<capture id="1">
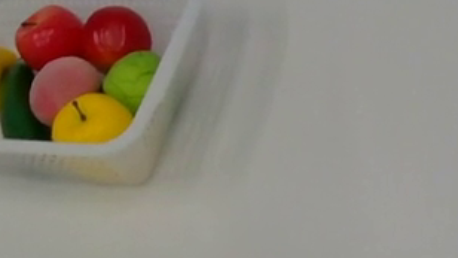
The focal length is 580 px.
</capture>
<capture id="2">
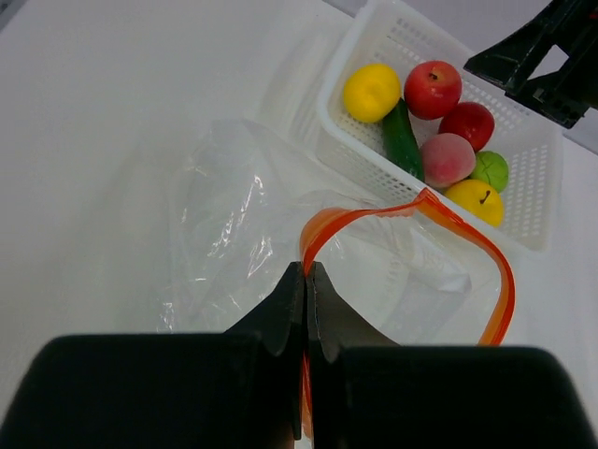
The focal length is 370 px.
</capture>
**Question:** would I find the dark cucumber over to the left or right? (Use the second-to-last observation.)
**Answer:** left

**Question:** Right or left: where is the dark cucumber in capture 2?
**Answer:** right

